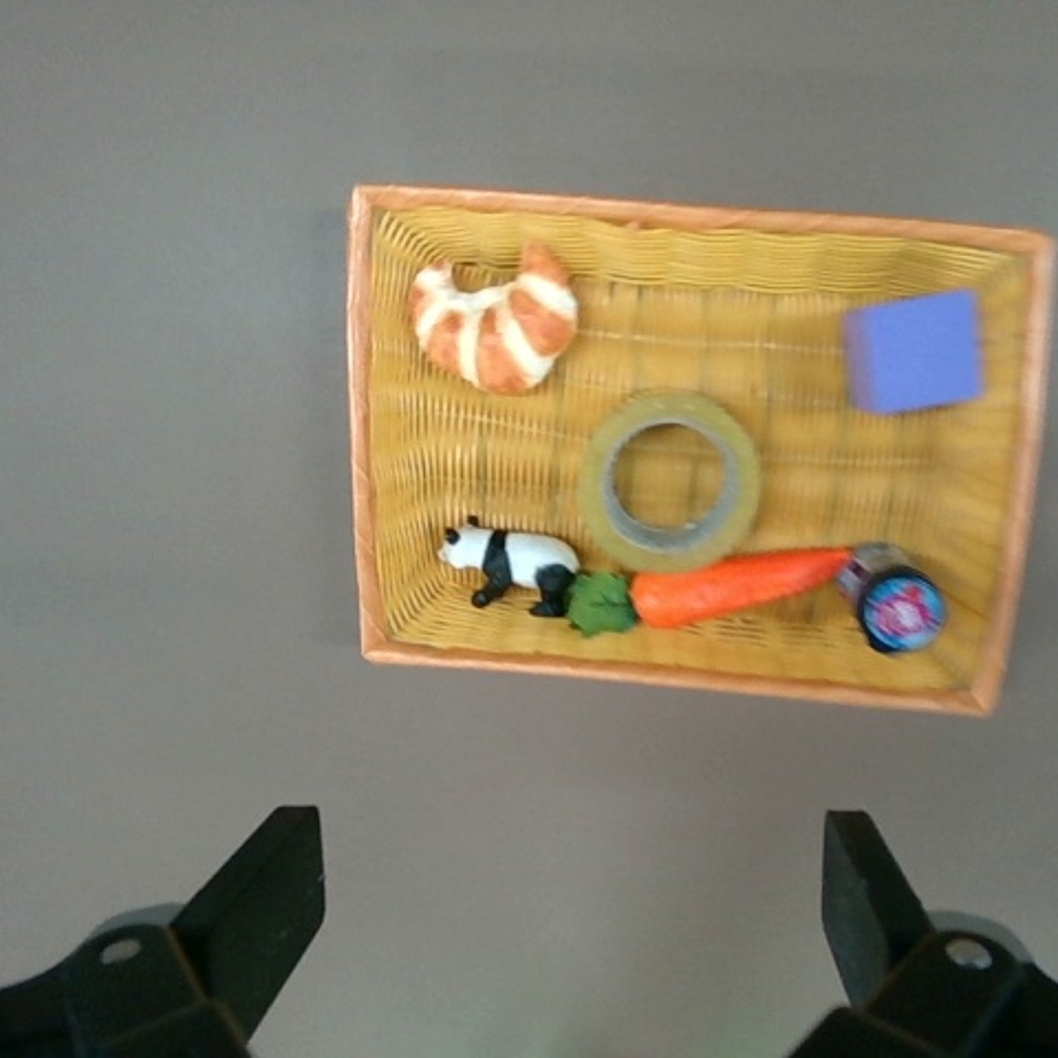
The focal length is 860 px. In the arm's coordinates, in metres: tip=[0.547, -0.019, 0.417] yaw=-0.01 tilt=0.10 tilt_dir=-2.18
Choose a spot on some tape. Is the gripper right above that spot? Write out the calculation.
Tape: pixel (646, 549)
Where the gripper would land: (643, 535)
Offset right in the image ≈ 0.002 m
Offset up in the image ≈ -0.007 m
Image right, in the arm's axes = (cos(yaw), sin(yaw)) = (cos(-0.01), sin(-0.01)) = (1.000, -0.010)
Image up, in the arm's axes = (-sin(yaw), cos(yaw)) = (0.010, 1.000)
Move = offset right × image right + offset up × image up = 0.002 × (1.000, -0.010) + (-0.007) × (0.010, 1.000) = (0.002, -0.007) m
New position = tip + move = (0.547, -0.019) + (0.002, -0.007) = (0.549, -0.026) m
Distance to move = √(0.002² + (-0.007)²) = 0.007 m
Lined up (within 0.02 m)? 0.007 < 0.02, so yes
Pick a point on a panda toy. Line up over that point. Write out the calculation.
Panda toy: pixel (527, 560)
Where the gripper would land: (643, 535)
Offset right in the image ≈ -0.074 m
Offset up in the image ≈ -0.016 m
Image right, in the arm's axes = (cos(yaw), sin(yaw)) = (cos(-0.01), sin(-0.01)) = (1.000, -0.010)
Image up, in the arm's axes = (-sin(yaw), cos(yaw)) = (0.010, 1.000)
Move = offset right × image right + offset up × image up = -0.074 × (1.000, -0.010) + (-0.016) × (0.010, 1.000) = (-0.074, -0.015) m
New position = tip + move = (0.547, -0.019) + (-0.074, -0.015) = (0.473, -0.034) m
Distance to move = √((-0.074)² + (-0.015)²) = 0.076 m
Lined up to begin with (within 0.02 m)? 0.076 ≥ 0.02, so no
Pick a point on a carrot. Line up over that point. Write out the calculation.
Carrot: pixel (671, 600)
Where the gripper would land: (643, 535)
Offset right in the image ≈ 0.017 m
Offset up in the image ≈ -0.042 m
Image right, in the arm's axes = (cos(yaw), sin(yaw)) = (cos(-0.01), sin(-0.01)) = (1.000, -0.010)
Image up, in the arm's axes = (-sin(yaw), cos(yaw)) = (0.010, 1.000)
Move = offset right × image right + offset up × image up = 0.017 × (1.000, -0.010) + (-0.042) × (0.010, 1.000) = (0.017, -0.042) m
New position = tip + move = (0.547, -0.019) + (0.017, -0.042) = (0.564, -0.061) m
Distance to move = √(0.017² + (-0.042)²) = 0.045 m
Lined up to begin with (within 0.02 m)? 0.045 ≥ 0.02, so no
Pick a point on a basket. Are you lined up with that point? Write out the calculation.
Basket: pixel (710, 298)
Where the gripper would land: (643, 535)
Offset right in the image ≈ 0.044 m
Offset up in the image ≈ 0.147 m
Image right, in the arm's axes = (cos(yaw), sin(yaw)) = (cos(-0.01), sin(-0.01)) = (1.000, -0.010)
Image up, in the arm's axes = (-sin(yaw), cos(yaw)) = (0.010, 1.000)
Move = offset right × image right + offset up × image up = 0.044 × (1.000, -0.010) + 0.147 × (0.010, 1.000) = (0.045, 0.147) m
New position = tip + move = (0.547, -0.019) + (0.045, 0.147) = (0.592, 0.128) m
Distance to move = √(0.045² + 0.147²) = 0.154 m
Lined up (within 0.02 m)? 0.154 ≥ 0.02, so no
